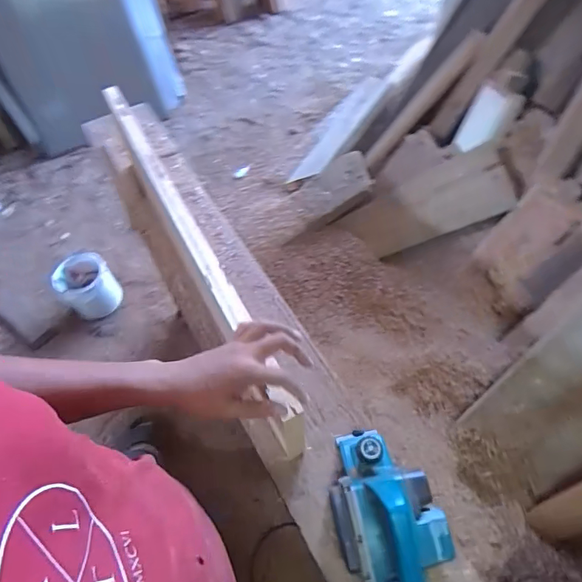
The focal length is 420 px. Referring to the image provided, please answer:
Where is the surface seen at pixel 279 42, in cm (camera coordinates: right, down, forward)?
(-7.0, -147.7, 251.6)

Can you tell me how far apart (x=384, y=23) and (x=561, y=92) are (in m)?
1.693

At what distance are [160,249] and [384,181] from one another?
32.48 inches

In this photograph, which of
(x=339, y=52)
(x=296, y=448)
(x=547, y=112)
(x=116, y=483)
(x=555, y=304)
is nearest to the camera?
(x=116, y=483)

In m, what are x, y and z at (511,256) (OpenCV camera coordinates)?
(0.608, -0.096, 1.166)

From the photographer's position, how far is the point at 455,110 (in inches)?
52.16

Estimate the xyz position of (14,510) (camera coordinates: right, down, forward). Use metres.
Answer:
(-0.143, 0.113, 0.219)

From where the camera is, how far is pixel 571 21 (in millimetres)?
1093

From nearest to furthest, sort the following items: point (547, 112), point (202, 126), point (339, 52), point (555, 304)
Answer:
point (555, 304), point (547, 112), point (202, 126), point (339, 52)

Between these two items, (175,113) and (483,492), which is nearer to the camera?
(483,492)

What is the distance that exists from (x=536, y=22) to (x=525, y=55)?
0.247ft

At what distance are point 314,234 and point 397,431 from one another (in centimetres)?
73.2

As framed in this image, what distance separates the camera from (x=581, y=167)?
102.7 cm

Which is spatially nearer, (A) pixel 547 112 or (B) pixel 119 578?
(B) pixel 119 578

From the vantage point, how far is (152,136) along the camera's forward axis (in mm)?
1195

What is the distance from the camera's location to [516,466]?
1016 millimetres

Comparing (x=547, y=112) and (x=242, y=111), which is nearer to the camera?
(x=547, y=112)

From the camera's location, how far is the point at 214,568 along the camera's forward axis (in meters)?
0.374

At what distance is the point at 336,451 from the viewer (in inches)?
28.93

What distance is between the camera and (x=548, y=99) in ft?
3.727

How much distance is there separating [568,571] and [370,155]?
1.314 meters

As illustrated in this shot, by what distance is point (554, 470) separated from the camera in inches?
38.36

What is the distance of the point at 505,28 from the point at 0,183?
215.8 centimetres
